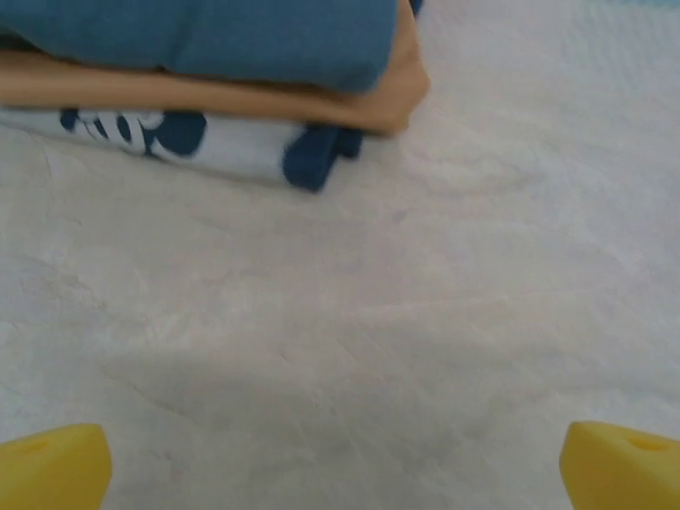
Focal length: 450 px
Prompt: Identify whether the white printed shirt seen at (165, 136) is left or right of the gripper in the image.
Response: left

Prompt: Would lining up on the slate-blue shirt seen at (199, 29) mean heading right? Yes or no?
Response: no

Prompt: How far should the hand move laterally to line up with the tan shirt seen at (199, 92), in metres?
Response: left by 0.061 metres

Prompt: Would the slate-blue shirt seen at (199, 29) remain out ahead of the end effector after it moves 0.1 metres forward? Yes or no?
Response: yes

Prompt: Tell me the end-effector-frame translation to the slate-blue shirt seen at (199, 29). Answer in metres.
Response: left by 0.053 metres / up by 0.083 metres / forward by 0.137 metres

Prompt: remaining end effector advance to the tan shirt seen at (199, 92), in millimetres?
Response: 157 millimetres

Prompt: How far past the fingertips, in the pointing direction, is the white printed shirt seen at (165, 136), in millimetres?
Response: 153 millimetres

